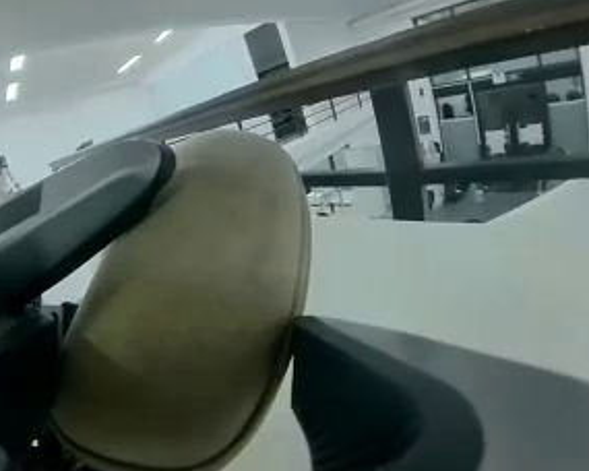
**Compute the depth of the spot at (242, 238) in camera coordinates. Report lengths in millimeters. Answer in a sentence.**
The spot at (242, 238) is at a depth of 89 mm.

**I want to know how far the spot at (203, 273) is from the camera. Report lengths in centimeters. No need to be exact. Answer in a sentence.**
In this image, the depth of the spot at (203, 273) is roughly 8 cm.

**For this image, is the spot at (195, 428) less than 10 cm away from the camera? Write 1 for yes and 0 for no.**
1

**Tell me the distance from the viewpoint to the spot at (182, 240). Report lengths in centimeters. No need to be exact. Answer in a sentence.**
From the lens, the spot at (182, 240) is about 8 cm away.

